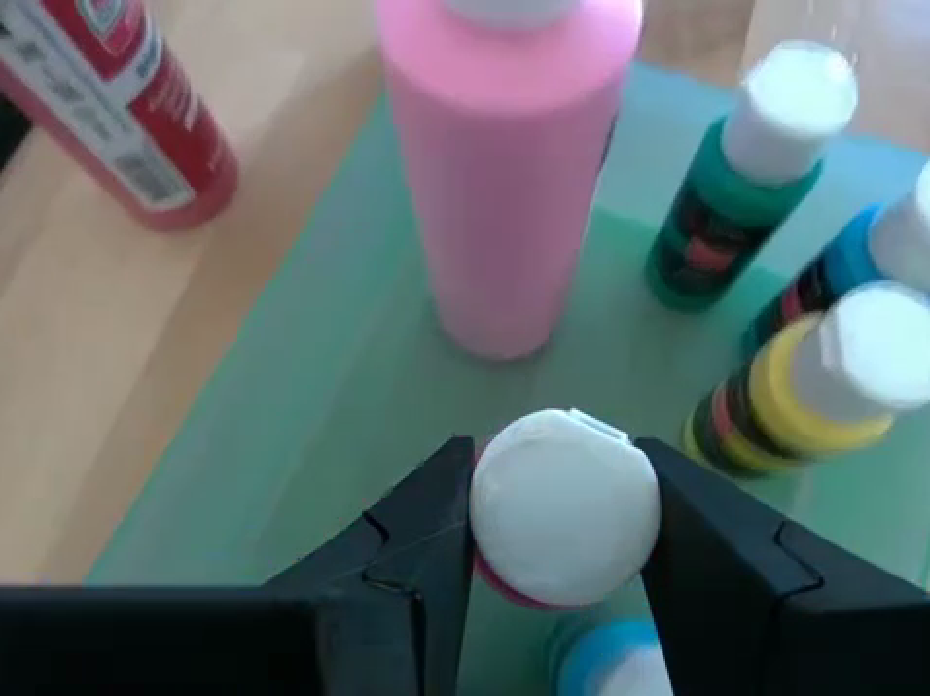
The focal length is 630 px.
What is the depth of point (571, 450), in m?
0.087
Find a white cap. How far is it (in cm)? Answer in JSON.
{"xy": [567, 487], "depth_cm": 8.6}
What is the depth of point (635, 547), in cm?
8.5
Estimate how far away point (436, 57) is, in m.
0.108
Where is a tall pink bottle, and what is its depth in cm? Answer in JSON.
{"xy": [506, 67], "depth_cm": 10.6}
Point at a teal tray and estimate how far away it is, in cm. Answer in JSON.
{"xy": [341, 391], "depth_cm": 23.2}
